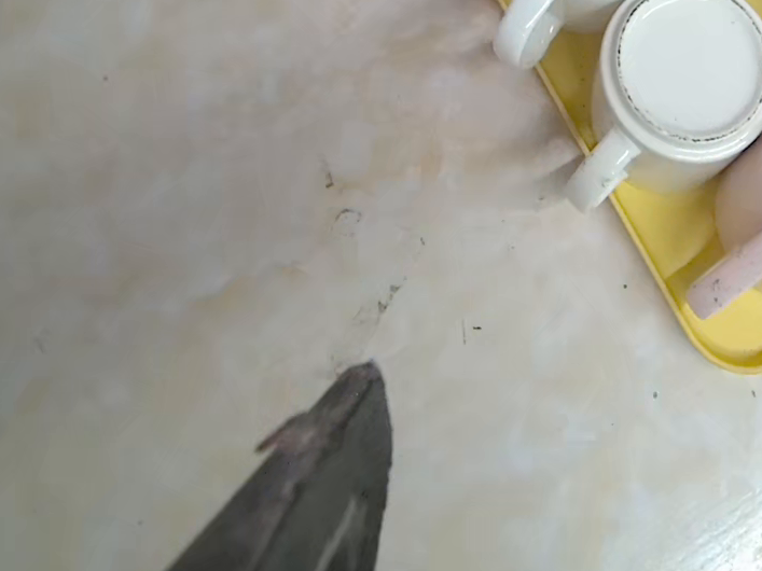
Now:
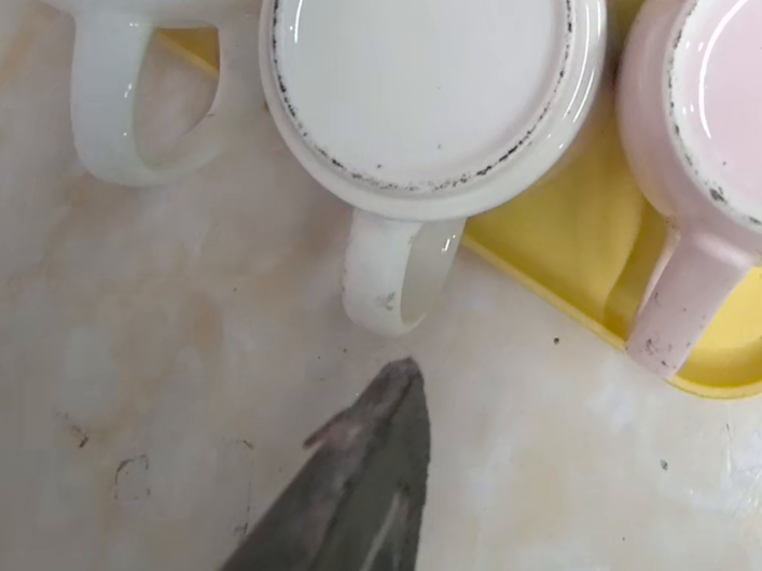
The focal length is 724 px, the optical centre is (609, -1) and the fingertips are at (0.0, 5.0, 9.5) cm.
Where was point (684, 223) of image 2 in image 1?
out of view
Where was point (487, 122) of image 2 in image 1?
[704, 121]
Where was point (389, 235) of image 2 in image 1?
[626, 148]
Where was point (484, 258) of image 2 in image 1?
[616, 213]
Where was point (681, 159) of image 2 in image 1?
out of view
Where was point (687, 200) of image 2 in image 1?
out of view
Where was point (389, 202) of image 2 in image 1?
[640, 129]
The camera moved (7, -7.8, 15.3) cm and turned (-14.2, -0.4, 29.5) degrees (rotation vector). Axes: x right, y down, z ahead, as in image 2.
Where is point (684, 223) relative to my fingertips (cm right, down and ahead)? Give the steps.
Same point in image 1: out of view, so can't triangulate
Depth by eye: about 14.6 cm
Right of the camera: about 1.5 cm
Down from the camera: about 4.2 cm
From the fingertips = (right, down, depth) - fingertips = (1.5, 4.2, 14.6) - (0.0, 5.0, 9.5) = (1.5, -0.8, 5.1) cm
Between the fingers? no
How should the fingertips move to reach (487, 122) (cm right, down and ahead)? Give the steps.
Same point in image 1: (704, 121)
Lens distortion: small
Without the rotation = (704, 121) rotated by (14.2, 0.4, -29.5) degrees = (711, -116)
Disparity in y = -116 - 122 = -238 px
Pixels from centre = -116 - (-1) = -115 px
Depth = (focal length * move down - pixels from centre * move ahead) / disparity = (724 * (-7.8) - (-115) * 15.3) / (-238) = (-5647.2 - (-1759.5)) / (-238) = -3887.7 / (-238) = 16.3 cm
Right of the camera: about -2.7 cm
Down from the camera: about 2.6 cm
From the fingertips = (right, down, depth) - fingertips = (-2.7, 2.6, 16.3) - (0.0, 5.0, 9.5) = (-2.7, -2.4, 6.8) cm
Between the fingers? no
